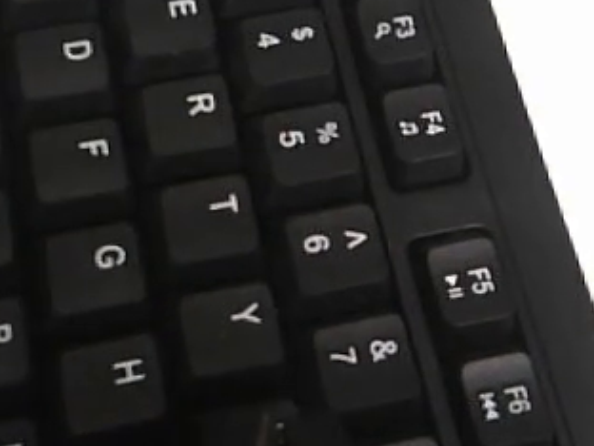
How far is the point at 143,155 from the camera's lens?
15.4 centimetres

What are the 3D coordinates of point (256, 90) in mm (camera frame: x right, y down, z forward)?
(-7, -22, 159)

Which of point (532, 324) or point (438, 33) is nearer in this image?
point (532, 324)

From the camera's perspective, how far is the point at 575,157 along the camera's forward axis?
0.594ft

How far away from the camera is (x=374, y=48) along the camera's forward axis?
163mm

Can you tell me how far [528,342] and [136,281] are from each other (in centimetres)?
6.2

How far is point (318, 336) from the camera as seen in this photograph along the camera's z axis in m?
0.142

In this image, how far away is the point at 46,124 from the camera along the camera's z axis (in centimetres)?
15.6

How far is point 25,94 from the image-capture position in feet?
0.512

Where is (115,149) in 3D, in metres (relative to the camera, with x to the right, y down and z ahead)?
(-0.030, -0.012, 0.153)

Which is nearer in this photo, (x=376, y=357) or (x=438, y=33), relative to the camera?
(x=376, y=357)

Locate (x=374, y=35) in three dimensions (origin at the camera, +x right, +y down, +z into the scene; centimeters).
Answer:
(1.3, -3.2, 16.4)

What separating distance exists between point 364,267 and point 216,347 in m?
0.027

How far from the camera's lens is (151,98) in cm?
15.7

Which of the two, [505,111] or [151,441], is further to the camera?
[505,111]

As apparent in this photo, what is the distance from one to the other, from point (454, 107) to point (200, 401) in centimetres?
6.6

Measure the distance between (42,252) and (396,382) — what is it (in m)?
0.058

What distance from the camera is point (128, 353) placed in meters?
0.140

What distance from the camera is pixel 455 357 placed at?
143 mm

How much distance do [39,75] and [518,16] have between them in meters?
0.095

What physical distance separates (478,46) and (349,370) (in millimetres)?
64
